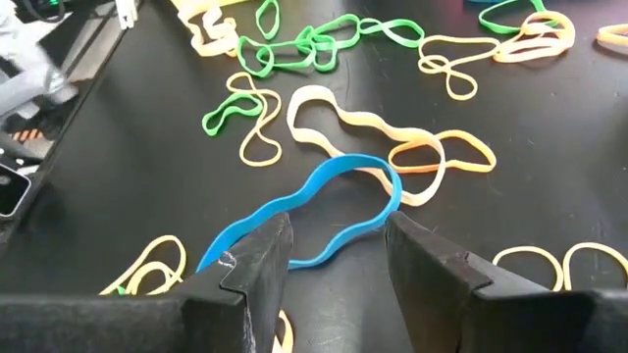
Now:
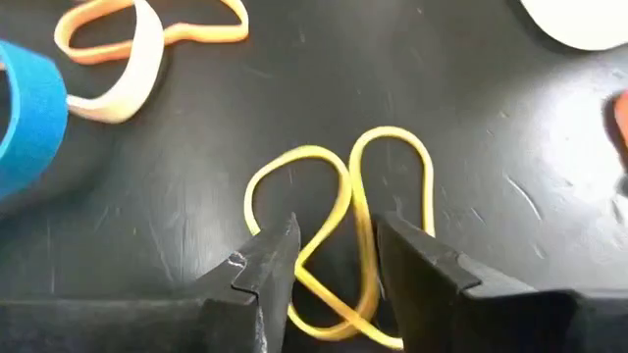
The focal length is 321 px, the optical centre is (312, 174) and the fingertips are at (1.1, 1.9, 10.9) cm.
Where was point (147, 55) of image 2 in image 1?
[440, 173]
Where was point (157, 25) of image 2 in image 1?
[444, 159]
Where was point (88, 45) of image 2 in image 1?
[403, 164]
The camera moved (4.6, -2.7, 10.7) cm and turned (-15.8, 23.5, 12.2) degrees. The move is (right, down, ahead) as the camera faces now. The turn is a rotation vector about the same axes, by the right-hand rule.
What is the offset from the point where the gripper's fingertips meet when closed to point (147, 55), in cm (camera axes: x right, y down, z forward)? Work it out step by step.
Match in image 1: (440, 173)
Lens distortion: small
Corrected for the turn = (440, 173) rotated by (15.8, -23.5, -12.2) degrees = (292, 72)
Disparity in x = 292 - 147 = 145 px
Pixels from centre = 292 - 312 = -20 px
Depth = (focal length * move right - pixels from centre * move ahead) / disparity = (321 * 4.6 - (-20) * 10.7) / 145 = (1476.6 - (-214)) / 145 = 1690.6 / 145 = 11.7 cm
Right of the camera = (x - centre x) * depth / focal length = (147 - 312) * 11.7 / 321 = -6.0 cm
Down from the camera = (y - centre y) * depth / focal length = (55 - 174) * 11.7 / 321 = -4.3 cm
From the fingertips = (right, down, depth) - fingertips = (-6.0, -4.3, 11.7) - (1.1, 1.9, 10.9) = (-7.1, -6.2, 0.8) cm
Between the fingers? no
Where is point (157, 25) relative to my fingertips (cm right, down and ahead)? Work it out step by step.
Match in image 1: (444, 159)
Lens distortion: small
Corrected for the turn = (444, 159) rotated by (15.8, -23.5, -12.2) degrees = (294, 57)
Disparity in x = 294 - 157 = 137 px
Pixels from centre = 294 - 312 = -18 px
Depth = (focal length * move right - pixels from centre * move ahead) / disparity = (321 * 4.6 - (-18) * 10.7) / 137 = (1476.6 - (-192.6)) / 137 = 1669.2 / 137 = 12.2 cm
Right of the camera = (x - centre x) * depth / focal length = (157 - 312) * 12.2 / 321 = -5.9 cm
Down from the camera = (y - centre y) * depth / focal length = (25 - 174) * 12.2 / 321 = -5.7 cm
From the fingertips = (right, down, depth) - fingertips = (-5.9, -5.7, 12.2) - (1.1, 1.9, 10.9) = (-7.0, -7.6, 1.3) cm
Between the fingers? no
